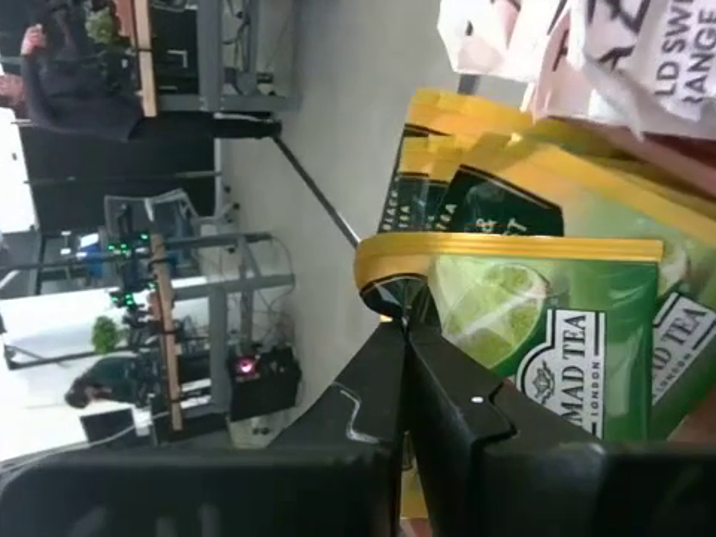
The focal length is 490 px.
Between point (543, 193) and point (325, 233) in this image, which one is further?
point (325, 233)

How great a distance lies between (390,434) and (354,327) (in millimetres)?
2337

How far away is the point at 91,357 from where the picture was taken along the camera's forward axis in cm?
318.4

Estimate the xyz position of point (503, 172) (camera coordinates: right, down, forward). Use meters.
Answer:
(0.032, -0.021, 0.108)

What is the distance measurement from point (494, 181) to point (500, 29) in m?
0.033

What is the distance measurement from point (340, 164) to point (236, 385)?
1581mm

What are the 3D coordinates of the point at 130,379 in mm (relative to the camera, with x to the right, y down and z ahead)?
(-1452, 710, 3117)

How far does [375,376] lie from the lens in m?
0.078

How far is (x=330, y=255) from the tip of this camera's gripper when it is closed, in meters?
2.449

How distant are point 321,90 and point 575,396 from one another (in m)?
2.506

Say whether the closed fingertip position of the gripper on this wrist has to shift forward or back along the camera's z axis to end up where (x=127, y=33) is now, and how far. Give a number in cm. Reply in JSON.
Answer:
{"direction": "forward", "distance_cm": 209.4}

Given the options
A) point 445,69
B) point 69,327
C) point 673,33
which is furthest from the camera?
point 69,327

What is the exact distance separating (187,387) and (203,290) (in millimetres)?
614

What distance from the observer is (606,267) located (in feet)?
0.330

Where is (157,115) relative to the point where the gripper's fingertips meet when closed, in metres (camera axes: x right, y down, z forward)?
(-0.998, -0.770, 2.287)

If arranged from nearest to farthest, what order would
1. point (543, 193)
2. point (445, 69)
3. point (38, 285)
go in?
point (543, 193)
point (445, 69)
point (38, 285)

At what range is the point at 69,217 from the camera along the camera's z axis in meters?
4.043

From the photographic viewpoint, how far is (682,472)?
3.5cm

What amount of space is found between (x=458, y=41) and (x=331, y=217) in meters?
2.374

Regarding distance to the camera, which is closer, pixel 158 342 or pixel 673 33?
pixel 673 33

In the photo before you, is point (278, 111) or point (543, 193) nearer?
point (543, 193)

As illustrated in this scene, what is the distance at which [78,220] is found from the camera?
4.073 m

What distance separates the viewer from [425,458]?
86mm

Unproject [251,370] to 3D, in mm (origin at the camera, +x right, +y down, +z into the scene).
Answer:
(-680, 652, 3118)

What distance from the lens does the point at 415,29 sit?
164.8 cm

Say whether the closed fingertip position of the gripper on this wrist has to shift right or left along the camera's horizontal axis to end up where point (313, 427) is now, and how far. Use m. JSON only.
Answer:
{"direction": "left", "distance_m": 0.018}

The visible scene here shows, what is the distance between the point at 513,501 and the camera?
0.049 metres
